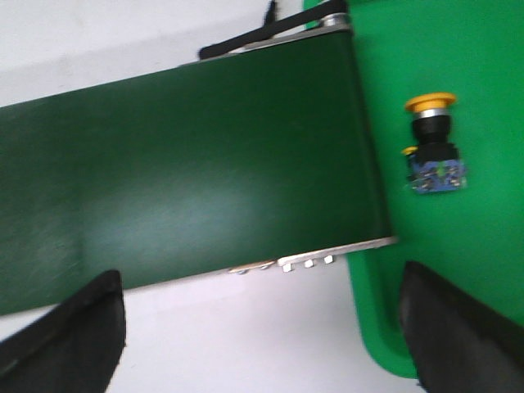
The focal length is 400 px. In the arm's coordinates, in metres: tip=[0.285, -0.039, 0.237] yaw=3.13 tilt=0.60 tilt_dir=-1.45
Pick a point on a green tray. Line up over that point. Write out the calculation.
Green tray: pixel (459, 47)
Going straight down, the gripper lands at: (291, 287)
Error right in the image ≈ 0.152 m
Error up in the image ≈ 0.201 m
Image right, in the arm's axes = (cos(yaw), sin(yaw)) = (cos(3.13), sin(3.13)) = (-1.000, 0.012)
Image up, in the arm's axes = (-sin(yaw), cos(yaw)) = (-0.012, -1.000)
Move = error right · image right + error up · image up = 0.152 · (-1.000, 0.012) + 0.201 · (-0.012, -1.000) = (-0.154, -0.199) m
Target = tip + move = (0.285, -0.039) + (-0.154, -0.199) = (0.131, -0.238) m
Distance to move = √((-0.154)² + (-0.199)²) = 0.252 m
Lined up already (within 0.02 m)? 0.252 ≥ 0.02, so no
